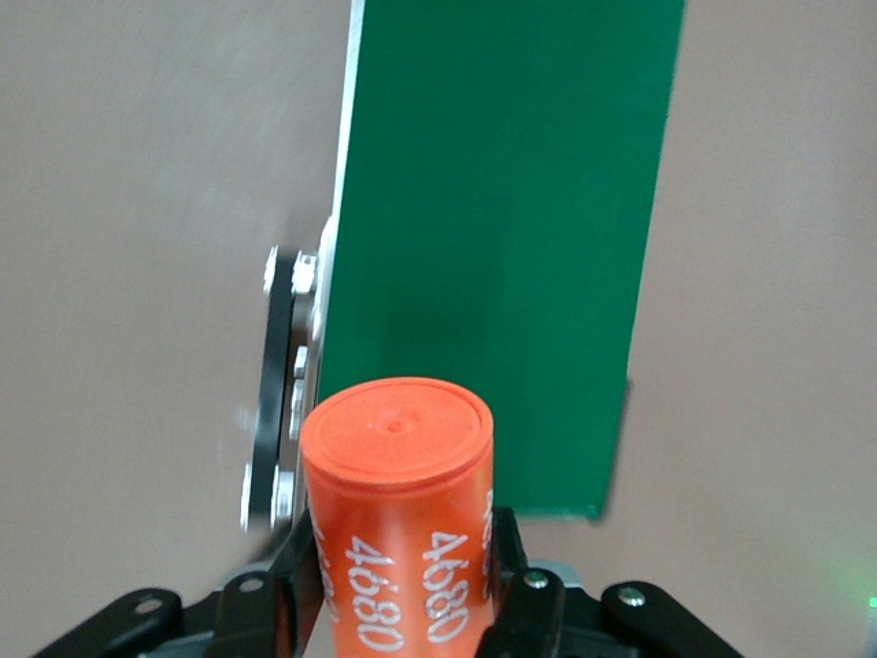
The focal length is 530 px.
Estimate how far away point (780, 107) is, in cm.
34.9
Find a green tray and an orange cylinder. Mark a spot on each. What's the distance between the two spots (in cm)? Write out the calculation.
Green tray: pixel (507, 129), depth ≈ 23.5 cm
Orange cylinder: pixel (398, 451), depth ≈ 11.4 cm
Difference in the image plane ≈ 12.2 cm
Depth difference = 23.5 - 11.4 = 12.1 cm
Total distance = √(difference in the image plane² + depth difference²) = √(12.2² + 12.1²) = 17.2 cm
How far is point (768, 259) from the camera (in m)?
0.362
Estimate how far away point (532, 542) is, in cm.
34.6
